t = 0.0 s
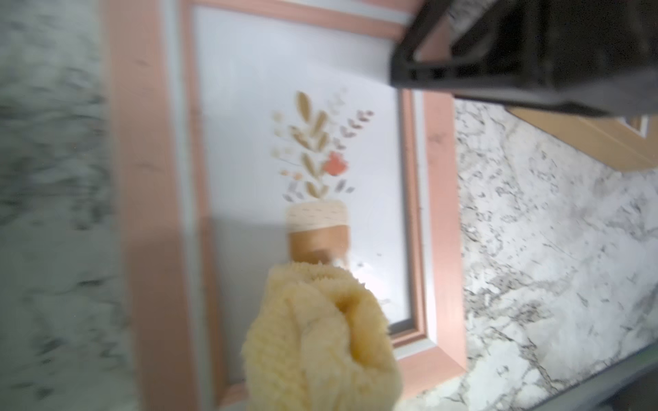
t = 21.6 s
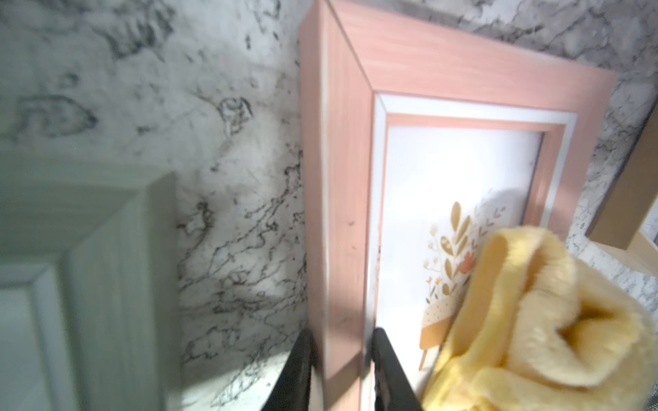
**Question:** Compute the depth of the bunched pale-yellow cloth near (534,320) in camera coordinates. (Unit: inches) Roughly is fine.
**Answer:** 4

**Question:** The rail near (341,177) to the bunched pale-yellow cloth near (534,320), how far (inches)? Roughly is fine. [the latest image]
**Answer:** 4

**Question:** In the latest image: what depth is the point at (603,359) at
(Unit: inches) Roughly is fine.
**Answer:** 3

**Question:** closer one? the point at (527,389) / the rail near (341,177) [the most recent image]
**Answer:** rail near (341,177)

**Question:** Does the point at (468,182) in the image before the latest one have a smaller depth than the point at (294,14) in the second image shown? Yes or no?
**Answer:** No

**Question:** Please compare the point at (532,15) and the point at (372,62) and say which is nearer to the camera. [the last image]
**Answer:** point at (372,62)

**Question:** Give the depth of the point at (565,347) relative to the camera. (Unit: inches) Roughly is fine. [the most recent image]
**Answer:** 3

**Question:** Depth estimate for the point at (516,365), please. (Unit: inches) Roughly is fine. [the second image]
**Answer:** 4

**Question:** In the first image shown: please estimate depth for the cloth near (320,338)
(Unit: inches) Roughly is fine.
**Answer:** 2

